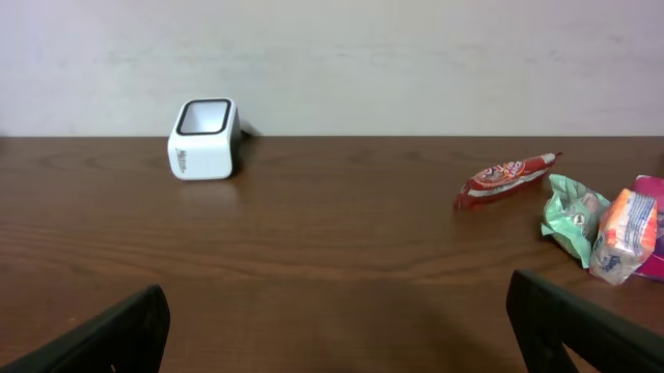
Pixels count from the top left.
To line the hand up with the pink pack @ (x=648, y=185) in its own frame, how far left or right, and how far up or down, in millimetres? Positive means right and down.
(338, 77)
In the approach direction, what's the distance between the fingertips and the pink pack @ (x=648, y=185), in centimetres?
25.3
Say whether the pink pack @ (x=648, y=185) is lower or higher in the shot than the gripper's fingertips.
higher
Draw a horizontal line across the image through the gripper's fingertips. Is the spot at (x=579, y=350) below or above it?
below
